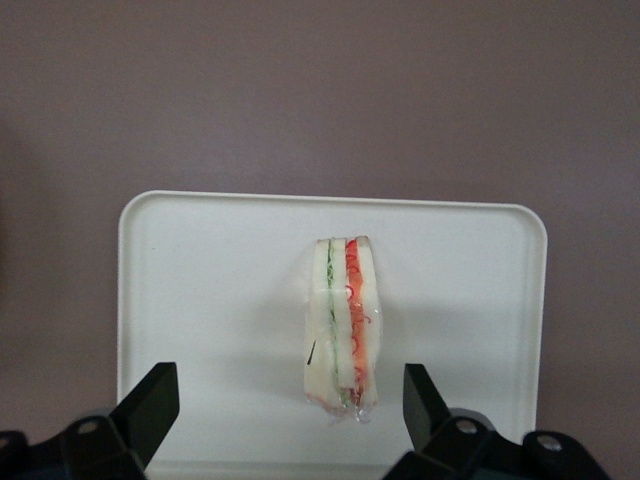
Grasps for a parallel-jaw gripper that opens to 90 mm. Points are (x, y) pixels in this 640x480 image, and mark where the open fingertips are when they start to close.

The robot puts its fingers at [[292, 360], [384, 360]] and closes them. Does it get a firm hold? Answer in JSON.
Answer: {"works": true}

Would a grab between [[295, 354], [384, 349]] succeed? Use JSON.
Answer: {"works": true}

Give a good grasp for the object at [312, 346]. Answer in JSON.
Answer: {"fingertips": [[293, 321], [388, 325]]}

